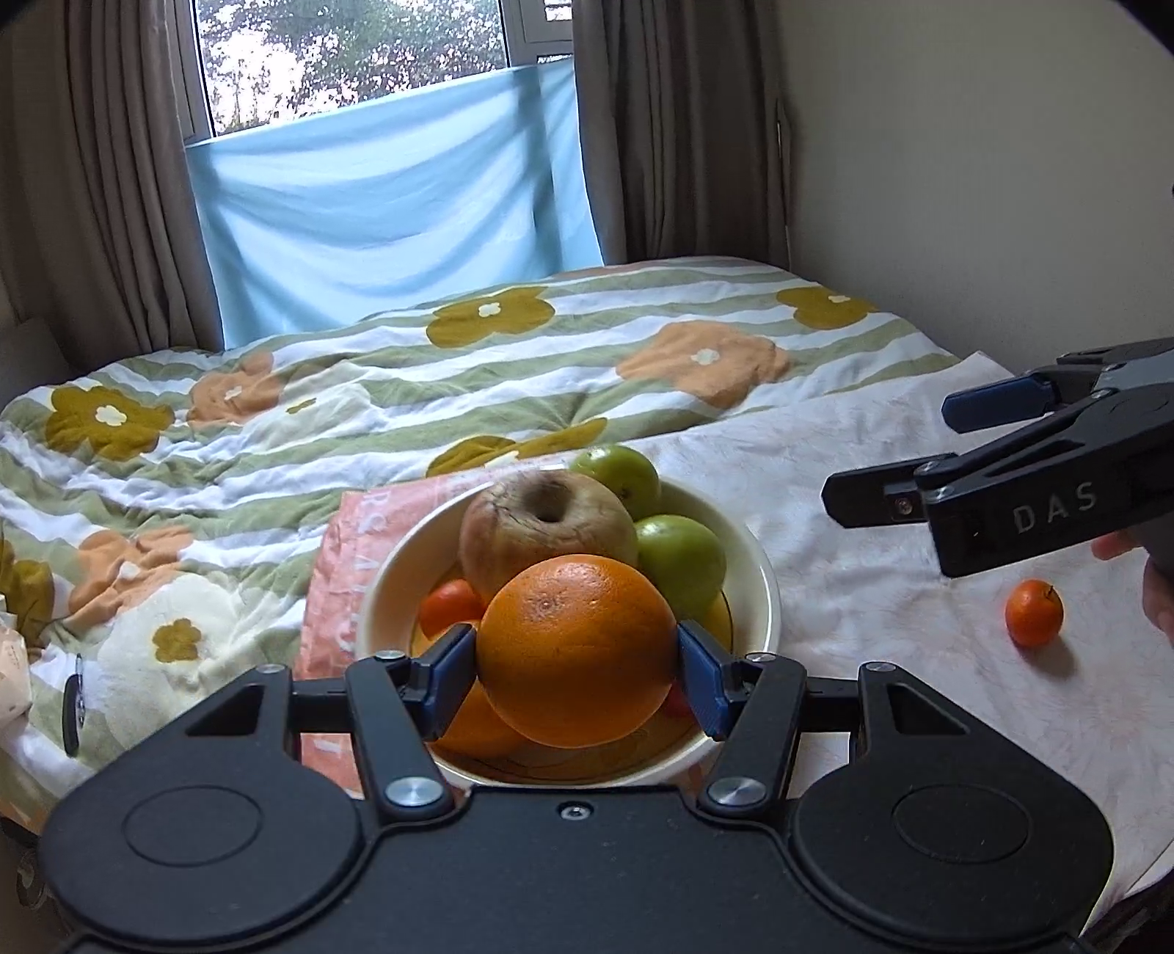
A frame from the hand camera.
Should a person facing the camera turn right to look at the white cloth near [890, 614]?
a) no b) yes
a
Which side of the white cloth near [890, 614] do I nudge, left or right, so it ends up farther from the middle of the image?
a) left b) right
a
